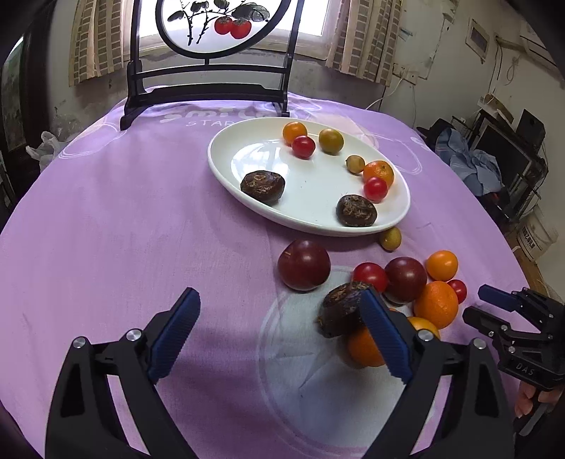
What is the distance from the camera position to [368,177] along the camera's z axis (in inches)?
10.24

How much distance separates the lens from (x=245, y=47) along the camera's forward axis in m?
0.298

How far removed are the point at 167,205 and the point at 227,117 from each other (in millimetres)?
246

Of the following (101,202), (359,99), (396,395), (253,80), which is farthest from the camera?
(359,99)

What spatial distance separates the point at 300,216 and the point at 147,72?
45.6 cm

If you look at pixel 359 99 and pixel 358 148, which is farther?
pixel 359 99

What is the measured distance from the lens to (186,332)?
9.2cm

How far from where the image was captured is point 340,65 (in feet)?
2.334

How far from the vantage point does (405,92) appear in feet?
2.983

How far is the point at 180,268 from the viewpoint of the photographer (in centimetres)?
16.1

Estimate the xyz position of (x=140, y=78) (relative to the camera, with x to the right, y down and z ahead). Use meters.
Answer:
(-0.301, -0.334, 0.307)

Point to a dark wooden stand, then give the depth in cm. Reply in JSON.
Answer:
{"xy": [208, 88], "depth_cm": 37.4}

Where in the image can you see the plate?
[317,219]

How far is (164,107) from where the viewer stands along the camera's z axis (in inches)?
15.61

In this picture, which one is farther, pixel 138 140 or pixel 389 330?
pixel 138 140

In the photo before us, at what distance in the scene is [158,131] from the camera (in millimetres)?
300

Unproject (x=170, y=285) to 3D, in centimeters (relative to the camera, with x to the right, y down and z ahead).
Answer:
(-8.4, 4.1, 15.0)

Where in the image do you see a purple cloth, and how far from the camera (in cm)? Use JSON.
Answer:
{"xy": [123, 219], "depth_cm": 18.0}

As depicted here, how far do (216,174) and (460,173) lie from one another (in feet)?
3.597

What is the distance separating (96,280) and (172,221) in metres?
0.094
